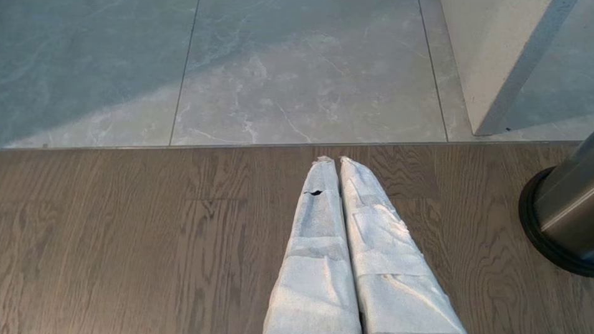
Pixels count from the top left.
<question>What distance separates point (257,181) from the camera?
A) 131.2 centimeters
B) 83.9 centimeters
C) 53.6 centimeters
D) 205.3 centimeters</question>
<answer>B) 83.9 centimeters</answer>
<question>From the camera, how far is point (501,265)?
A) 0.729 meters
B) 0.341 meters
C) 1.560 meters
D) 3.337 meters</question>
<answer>A) 0.729 meters</answer>
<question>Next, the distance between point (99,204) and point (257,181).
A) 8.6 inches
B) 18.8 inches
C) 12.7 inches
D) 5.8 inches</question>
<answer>C) 12.7 inches</answer>
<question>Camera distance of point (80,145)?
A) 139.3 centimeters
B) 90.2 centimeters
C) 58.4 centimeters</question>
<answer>B) 90.2 centimeters</answer>
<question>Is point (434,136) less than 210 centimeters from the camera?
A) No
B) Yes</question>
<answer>B) Yes</answer>
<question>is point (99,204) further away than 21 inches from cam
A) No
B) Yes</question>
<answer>B) Yes</answer>
